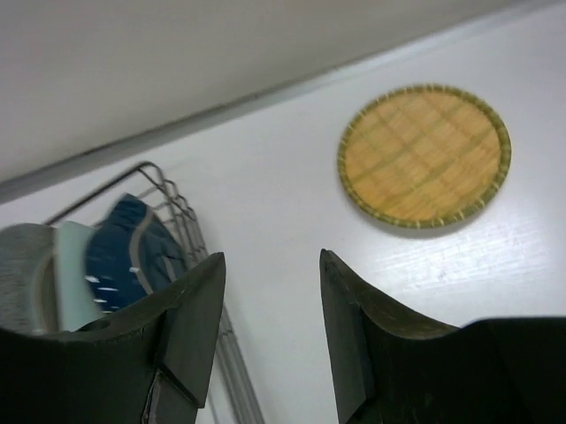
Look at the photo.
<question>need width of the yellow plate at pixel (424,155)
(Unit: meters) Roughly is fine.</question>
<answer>~0.18 m</answer>
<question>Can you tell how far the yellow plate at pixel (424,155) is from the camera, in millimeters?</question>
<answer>~390 mm</answer>
